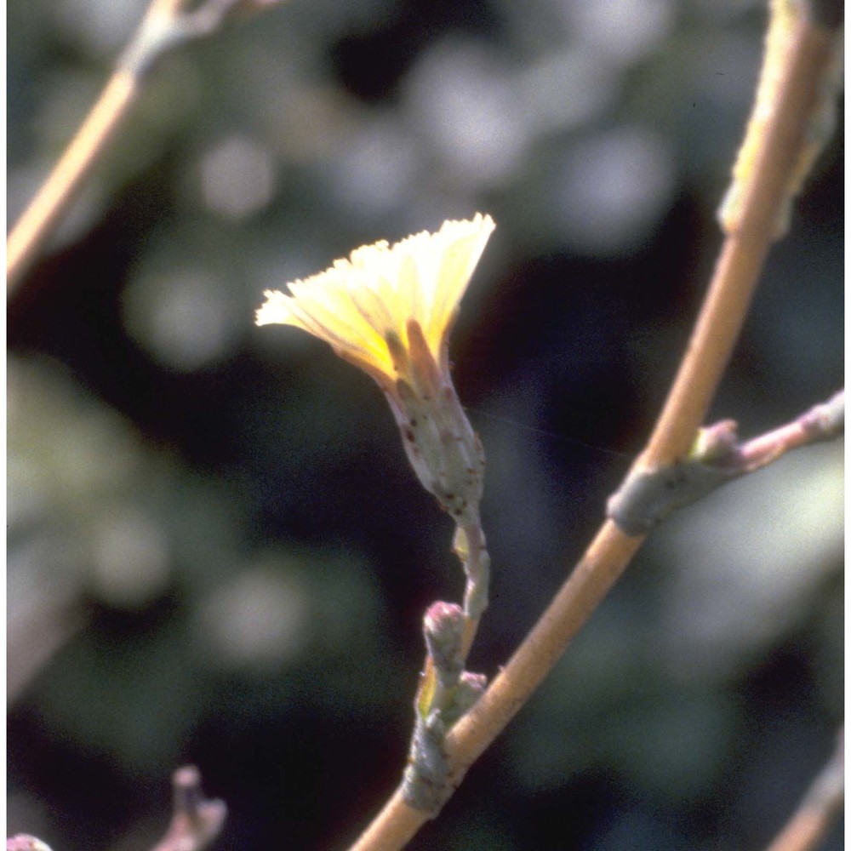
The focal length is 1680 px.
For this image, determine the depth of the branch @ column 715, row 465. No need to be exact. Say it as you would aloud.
Three inches.

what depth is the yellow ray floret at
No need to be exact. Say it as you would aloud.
Three inches.

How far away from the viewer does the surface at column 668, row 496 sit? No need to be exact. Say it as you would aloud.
Three inches.

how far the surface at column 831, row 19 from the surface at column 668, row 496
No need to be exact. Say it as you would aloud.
One inch.

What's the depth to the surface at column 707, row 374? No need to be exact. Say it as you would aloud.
Three inches.

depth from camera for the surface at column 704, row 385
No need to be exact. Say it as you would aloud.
Three inches.

